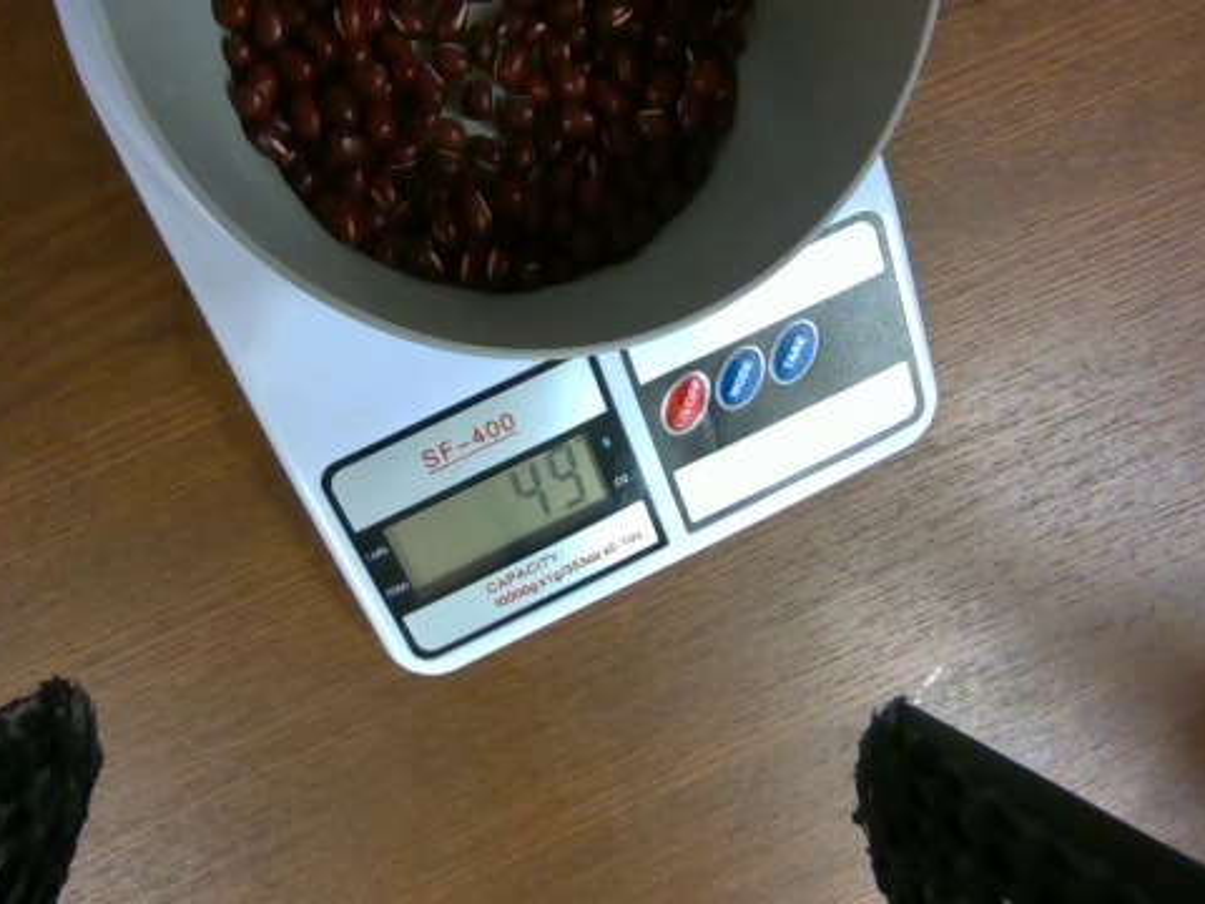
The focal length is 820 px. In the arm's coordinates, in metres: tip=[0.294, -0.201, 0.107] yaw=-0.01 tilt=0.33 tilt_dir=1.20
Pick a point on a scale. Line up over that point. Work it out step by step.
Scale: at (510, 480)
Going straight down, the gripper lands at: (439, 536)
Offset right in the image ≈ 0.017 m
Offset up in the image ≈ 0.013 m
Image right, in the arm's axes = (cos(yaw), sin(yaw)) = (cos(-0.01), sin(-0.01)) = (1.000, -0.010)
Image up, in the arm's axes = (-sin(yaw), cos(yaw)) = (0.010, 1.000)
Move = offset right × image right + offset up × image up = 0.017 × (1.000, -0.010) + 0.013 × (0.010, 1.000) = (0.017, 0.013) m
New position = tip + move = (0.294, -0.201) + (0.017, 0.013) = (0.311, -0.188) m
Distance to move = √(0.017² + 0.013²) = 0.021 m
Lined up to begin with (within 0.02 m)? 0.021 ≥ 0.02, so no
